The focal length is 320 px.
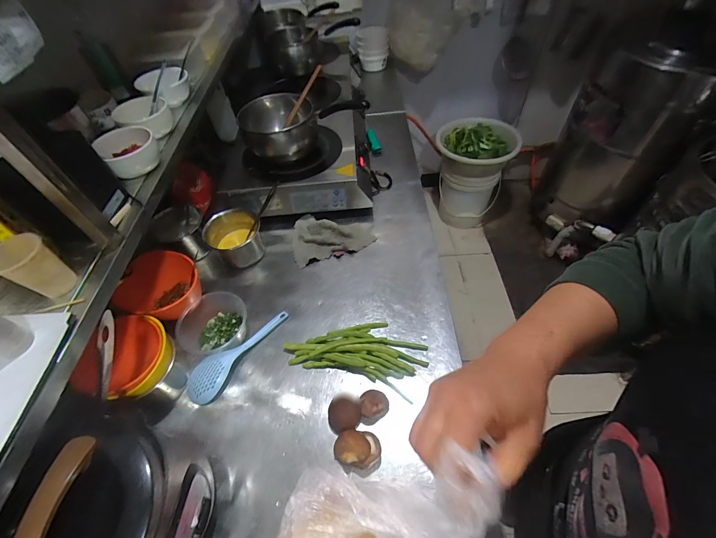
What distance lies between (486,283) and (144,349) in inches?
60.41

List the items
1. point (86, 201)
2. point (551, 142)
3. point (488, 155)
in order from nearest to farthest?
point (86, 201), point (488, 155), point (551, 142)

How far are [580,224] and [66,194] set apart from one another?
69.40 inches

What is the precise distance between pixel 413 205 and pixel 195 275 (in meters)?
0.609

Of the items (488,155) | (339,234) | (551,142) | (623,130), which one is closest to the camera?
(339,234)

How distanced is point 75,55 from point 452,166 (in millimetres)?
1355

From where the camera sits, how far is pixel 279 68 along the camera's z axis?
117.6 cm

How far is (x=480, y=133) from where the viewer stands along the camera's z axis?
1.668m

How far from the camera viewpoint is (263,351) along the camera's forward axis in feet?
2.252

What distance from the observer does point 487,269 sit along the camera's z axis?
1.749 m

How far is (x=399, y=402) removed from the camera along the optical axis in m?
0.599

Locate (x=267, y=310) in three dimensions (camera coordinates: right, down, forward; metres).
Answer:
(-0.211, 0.098, 0.761)

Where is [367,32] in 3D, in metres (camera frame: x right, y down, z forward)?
(0.040, -0.970, 1.334)

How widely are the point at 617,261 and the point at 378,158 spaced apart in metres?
0.832

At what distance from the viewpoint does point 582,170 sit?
143.5 cm

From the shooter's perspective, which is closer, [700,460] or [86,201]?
[700,460]

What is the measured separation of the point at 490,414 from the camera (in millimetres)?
232

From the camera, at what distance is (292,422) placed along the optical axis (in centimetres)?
60.9

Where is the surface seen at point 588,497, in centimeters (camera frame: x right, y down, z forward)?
(19.7, 19.5, 27.7)

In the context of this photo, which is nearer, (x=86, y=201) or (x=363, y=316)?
(x=86, y=201)

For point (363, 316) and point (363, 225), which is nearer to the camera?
point (363, 316)

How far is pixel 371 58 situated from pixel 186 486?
1.554 metres

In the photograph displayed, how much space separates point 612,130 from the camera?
4.160 ft
